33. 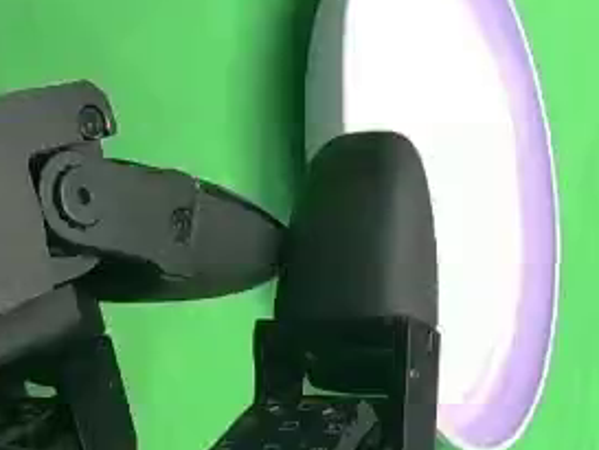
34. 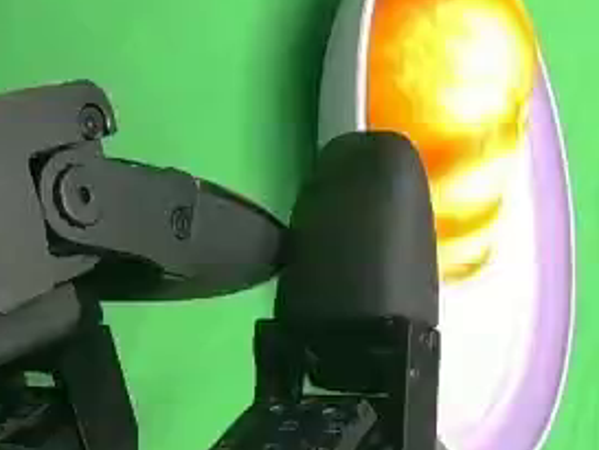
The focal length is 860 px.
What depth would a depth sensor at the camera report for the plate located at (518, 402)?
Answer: 12 in
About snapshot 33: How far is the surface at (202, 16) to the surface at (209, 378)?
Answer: 3 in
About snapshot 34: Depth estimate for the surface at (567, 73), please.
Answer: 17 in
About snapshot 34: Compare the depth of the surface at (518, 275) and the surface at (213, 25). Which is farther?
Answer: the surface at (518, 275)
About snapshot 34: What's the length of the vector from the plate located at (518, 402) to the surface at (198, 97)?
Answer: 6 in
